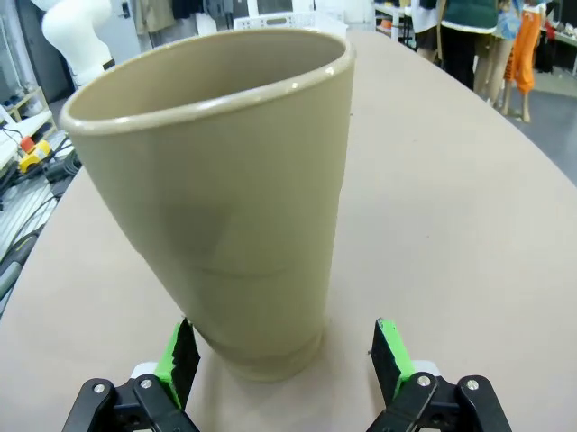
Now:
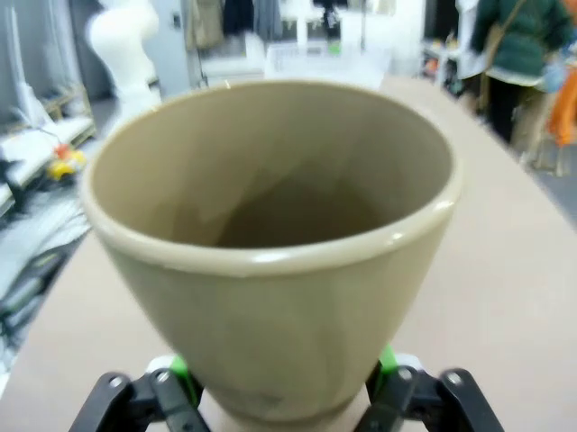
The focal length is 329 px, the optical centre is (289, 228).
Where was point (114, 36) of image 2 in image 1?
[67, 21]
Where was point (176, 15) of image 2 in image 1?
[124, 3]
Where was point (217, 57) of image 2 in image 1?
[170, 39]
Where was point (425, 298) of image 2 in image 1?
[392, 204]
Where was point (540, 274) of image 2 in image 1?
[506, 180]
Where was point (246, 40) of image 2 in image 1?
[197, 21]
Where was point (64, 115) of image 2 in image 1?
[23, 117]
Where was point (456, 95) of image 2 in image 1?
[413, 49]
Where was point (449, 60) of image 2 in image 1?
[402, 17]
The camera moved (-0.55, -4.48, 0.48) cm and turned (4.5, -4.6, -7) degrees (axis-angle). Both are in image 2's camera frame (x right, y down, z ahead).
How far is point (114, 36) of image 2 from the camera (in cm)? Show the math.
Same point in image 1: (67, 21)
Lens distortion: too large to triangulate
Depth by eye: about 55.4 cm
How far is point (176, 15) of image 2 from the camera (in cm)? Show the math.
Same point in image 1: (124, 3)
Lens distortion: too large to triangulate
Depth by eye: about 297.9 cm
